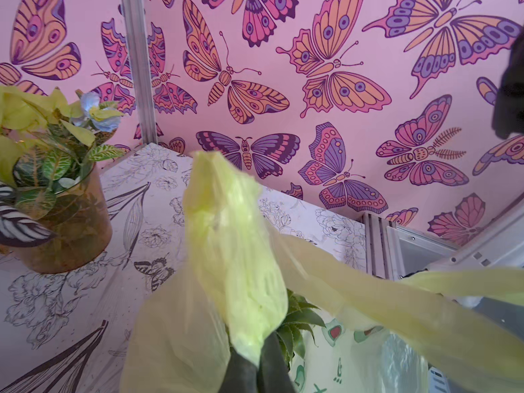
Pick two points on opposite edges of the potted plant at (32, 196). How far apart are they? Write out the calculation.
Physical span ≈ 27.0 cm
Edges: (32, 269), (34, 94)
Span in the image = √((34 - 32)² + (269 - 94)²) = 175 px
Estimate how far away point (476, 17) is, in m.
0.39
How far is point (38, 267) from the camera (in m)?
0.39
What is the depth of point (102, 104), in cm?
38.5
